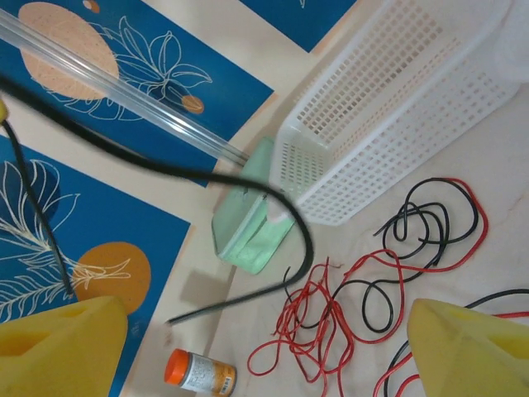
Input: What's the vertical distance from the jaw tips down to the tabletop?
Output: approx. 22.8 cm
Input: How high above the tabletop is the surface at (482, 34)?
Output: approx. 10.2 cm
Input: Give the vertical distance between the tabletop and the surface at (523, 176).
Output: approx. 0.0 cm
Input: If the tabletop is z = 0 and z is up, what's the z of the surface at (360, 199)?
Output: approx. 2.6 cm
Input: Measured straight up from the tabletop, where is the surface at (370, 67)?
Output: approx. 5.4 cm
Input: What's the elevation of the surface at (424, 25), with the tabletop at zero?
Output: approx. 3.8 cm
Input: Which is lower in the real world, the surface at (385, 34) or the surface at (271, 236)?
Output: the surface at (271, 236)
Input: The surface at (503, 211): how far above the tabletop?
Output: approx. 0.0 cm
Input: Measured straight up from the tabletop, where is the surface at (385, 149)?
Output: approx. 7.3 cm
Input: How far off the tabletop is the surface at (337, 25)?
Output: approx. 11.9 cm
